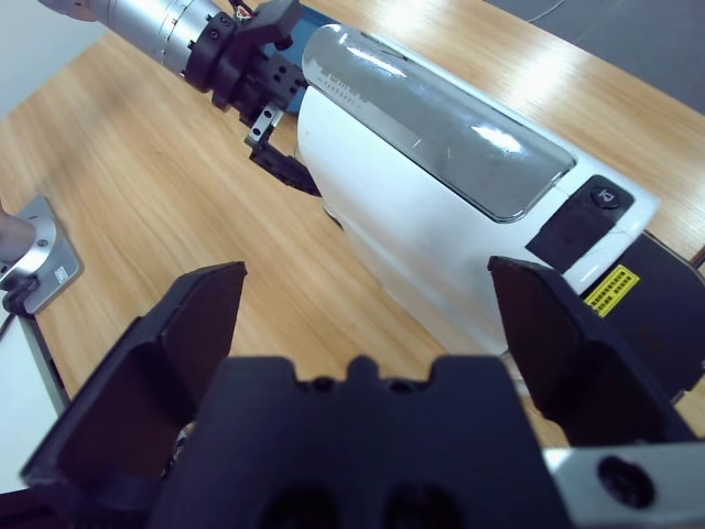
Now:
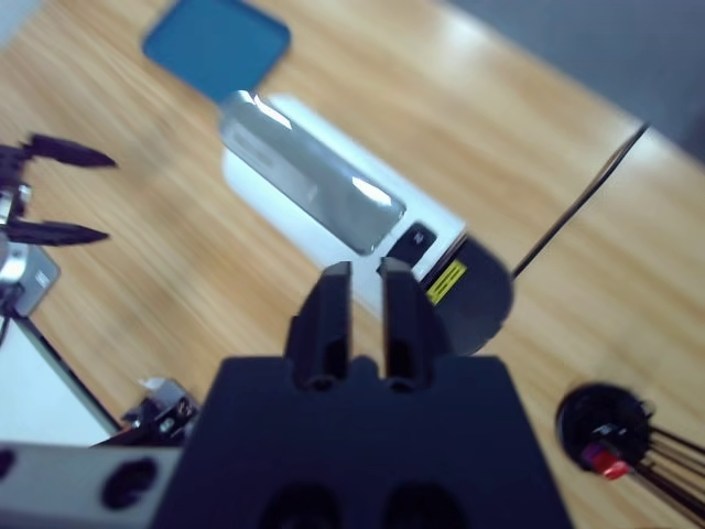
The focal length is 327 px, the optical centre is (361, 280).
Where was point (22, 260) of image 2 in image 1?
[46, 251]
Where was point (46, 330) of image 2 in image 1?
[49, 333]
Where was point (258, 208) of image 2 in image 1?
[335, 171]
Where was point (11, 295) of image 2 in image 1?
[23, 288]
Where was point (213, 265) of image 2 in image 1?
[251, 275]
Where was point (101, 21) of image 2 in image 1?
hidden
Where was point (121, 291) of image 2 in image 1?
[142, 296]
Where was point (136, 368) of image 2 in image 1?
hidden
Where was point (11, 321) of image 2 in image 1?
[16, 318]
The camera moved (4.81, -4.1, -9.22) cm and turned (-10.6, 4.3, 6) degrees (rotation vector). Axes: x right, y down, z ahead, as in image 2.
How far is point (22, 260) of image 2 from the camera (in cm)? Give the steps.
Match in image 1: (46, 251)
Lens distortion: too large to triangulate
Depth ≈ 49.7 cm
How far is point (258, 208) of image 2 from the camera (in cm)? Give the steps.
Match in image 1: (335, 171)
Lens distortion: small
Without the rotation = (335, 171) rotated by (10.6, -4.3, -6) degrees = (291, 102)
Shift in y = 102 - 208 = -106 px
Pixels from centre = 102 - 280 = -178 px
Depth = (focal length × move down - pixels from centre × move ahead) / shift = (327 × (-4.1) - (-178) × (-9.22)) / (-106) = (-1340.7 - 1641.16) / (-106) = -2981.86 / (-106) = 28.1 cm
